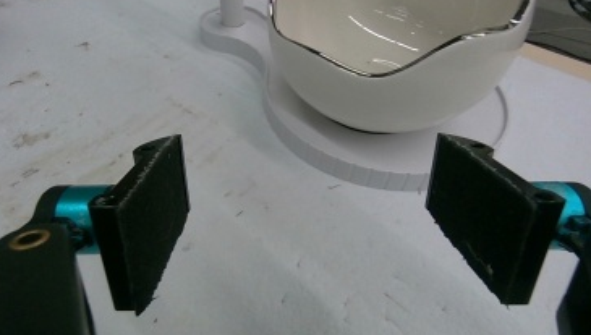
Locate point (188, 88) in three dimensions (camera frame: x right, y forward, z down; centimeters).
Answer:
(-8.0, 26.0, -5.9)

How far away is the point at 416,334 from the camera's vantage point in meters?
0.152

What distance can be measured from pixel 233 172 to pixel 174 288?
75mm

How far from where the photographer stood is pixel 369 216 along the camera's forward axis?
0.632ft

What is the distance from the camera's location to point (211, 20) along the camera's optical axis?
0.998ft

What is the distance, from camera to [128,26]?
1.037 ft

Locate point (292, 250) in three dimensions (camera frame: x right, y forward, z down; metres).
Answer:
(-0.002, 0.176, 0.041)

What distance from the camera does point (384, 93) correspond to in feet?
0.533

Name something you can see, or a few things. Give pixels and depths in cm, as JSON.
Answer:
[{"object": "white bowl", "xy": [399, 55], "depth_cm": 24.1}]

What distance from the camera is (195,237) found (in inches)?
6.96

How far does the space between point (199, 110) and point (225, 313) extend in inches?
5.58

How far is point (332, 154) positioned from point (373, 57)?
0.271 ft

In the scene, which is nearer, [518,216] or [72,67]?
[518,216]

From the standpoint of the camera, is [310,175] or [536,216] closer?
[536,216]

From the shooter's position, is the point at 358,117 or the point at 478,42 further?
the point at 358,117

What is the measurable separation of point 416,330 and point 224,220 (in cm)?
10.5

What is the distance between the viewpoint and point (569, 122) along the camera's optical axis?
0.259 metres

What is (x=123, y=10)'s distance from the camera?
0.338 metres
